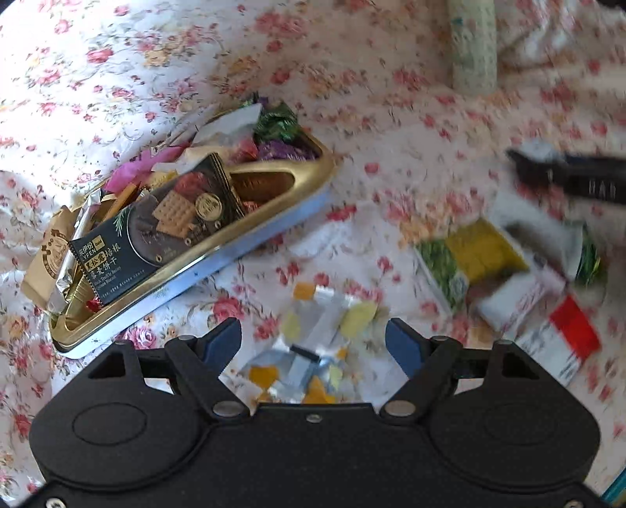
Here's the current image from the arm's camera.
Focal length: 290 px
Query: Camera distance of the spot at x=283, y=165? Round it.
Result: ~20 cm
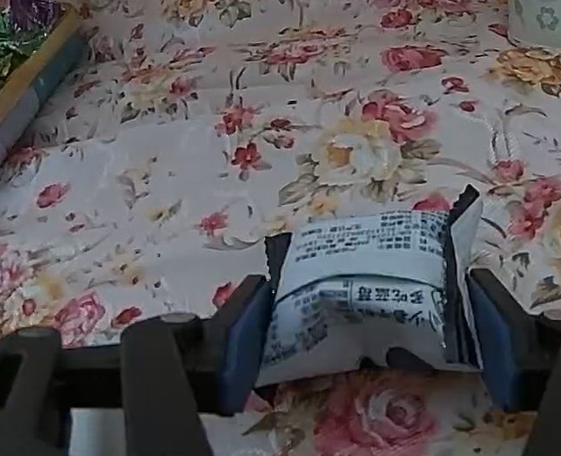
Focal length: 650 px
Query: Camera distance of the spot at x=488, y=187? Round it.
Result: ~19 cm
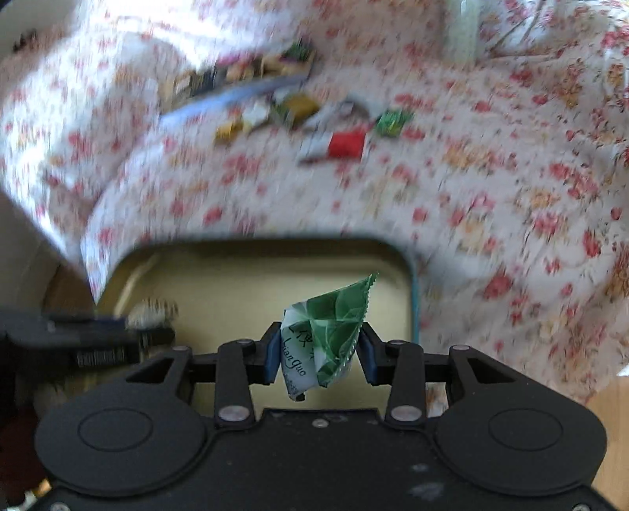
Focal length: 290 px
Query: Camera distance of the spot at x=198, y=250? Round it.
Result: ~28 cm
